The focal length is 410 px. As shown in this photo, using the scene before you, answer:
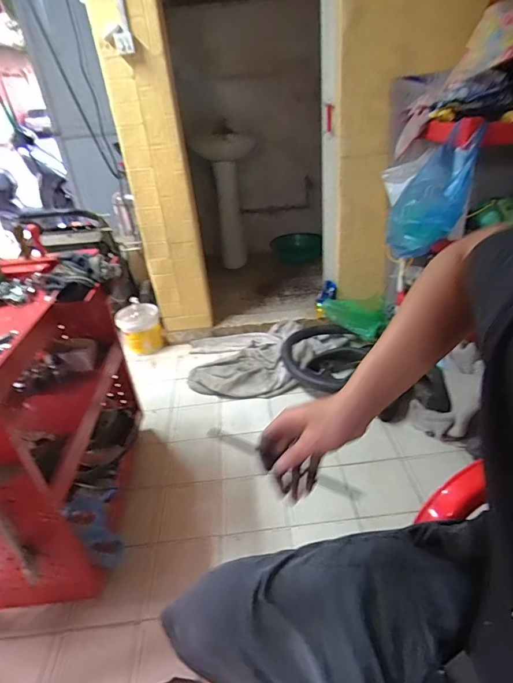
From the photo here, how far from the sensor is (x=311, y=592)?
0.492 metres

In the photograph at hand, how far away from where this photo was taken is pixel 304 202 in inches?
106.39

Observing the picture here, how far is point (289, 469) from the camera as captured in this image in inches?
19.40

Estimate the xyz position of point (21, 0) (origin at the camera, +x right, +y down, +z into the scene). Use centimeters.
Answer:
(-106.0, -153.8, 184.8)

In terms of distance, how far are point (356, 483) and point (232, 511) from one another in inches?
15.21

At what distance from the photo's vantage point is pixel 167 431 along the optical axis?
1515 mm

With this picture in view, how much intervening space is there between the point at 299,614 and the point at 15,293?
3.301ft

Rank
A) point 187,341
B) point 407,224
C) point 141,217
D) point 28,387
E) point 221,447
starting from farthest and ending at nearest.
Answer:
1. point 187,341
2. point 141,217
3. point 221,447
4. point 407,224
5. point 28,387

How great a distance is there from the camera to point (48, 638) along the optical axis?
38.05 inches

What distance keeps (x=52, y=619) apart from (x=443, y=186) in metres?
1.633

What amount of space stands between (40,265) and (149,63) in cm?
84.5

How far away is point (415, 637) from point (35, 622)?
970 millimetres

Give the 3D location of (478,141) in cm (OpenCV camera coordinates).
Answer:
(66.4, -60.0, 122.7)

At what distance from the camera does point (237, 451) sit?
1.438 m

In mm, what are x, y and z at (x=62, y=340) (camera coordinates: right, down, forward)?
(-621, -5, 1315)

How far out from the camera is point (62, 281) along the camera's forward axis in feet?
3.157

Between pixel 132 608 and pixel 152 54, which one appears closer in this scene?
pixel 132 608

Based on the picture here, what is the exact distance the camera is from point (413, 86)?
1.519m

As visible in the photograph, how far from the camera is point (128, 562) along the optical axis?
1.107 metres

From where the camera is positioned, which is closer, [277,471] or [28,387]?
[277,471]

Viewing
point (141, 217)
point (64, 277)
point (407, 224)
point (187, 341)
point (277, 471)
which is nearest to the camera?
point (277, 471)

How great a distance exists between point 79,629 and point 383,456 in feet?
3.130

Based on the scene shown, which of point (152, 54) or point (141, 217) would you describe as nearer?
point (152, 54)
